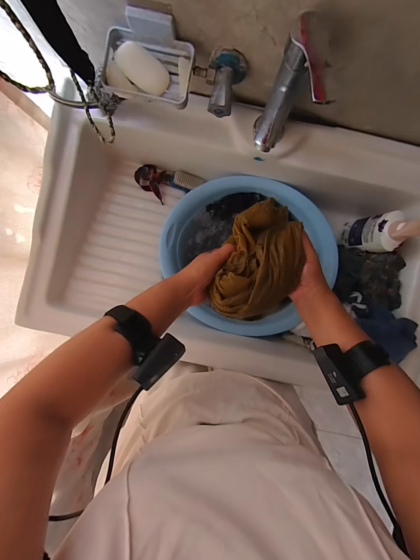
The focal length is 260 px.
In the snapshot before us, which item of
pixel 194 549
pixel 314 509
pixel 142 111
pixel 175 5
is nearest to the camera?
pixel 194 549

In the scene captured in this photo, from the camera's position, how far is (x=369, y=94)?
414mm

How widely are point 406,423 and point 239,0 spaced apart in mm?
526

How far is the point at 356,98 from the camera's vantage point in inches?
16.79

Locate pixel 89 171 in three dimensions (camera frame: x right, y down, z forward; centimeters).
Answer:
(-25.6, -23.1, 55.6)

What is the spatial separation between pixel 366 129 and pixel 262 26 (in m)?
0.273

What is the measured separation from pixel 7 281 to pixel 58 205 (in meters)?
0.221

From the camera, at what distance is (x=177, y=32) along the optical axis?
37.1cm

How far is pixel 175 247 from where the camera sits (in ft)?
1.986

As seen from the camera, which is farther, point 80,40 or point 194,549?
point 80,40

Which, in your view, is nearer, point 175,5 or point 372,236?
point 175,5

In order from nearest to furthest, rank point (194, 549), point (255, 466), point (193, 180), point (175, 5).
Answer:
point (194, 549) → point (255, 466) → point (175, 5) → point (193, 180)

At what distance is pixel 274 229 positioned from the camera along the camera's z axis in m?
0.406

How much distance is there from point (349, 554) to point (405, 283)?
0.513 m

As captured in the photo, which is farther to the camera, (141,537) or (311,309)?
(311,309)

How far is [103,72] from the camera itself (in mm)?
384

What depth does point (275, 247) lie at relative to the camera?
39.0cm

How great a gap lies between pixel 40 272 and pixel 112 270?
5.43 inches

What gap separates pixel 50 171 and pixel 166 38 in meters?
0.307

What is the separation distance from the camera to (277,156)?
509 millimetres

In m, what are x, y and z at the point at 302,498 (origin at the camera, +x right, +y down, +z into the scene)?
(0.077, 0.182, 0.218)

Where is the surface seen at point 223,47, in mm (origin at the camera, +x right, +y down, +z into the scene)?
(20, -339, 381)

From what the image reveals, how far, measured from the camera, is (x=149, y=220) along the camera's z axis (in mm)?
622
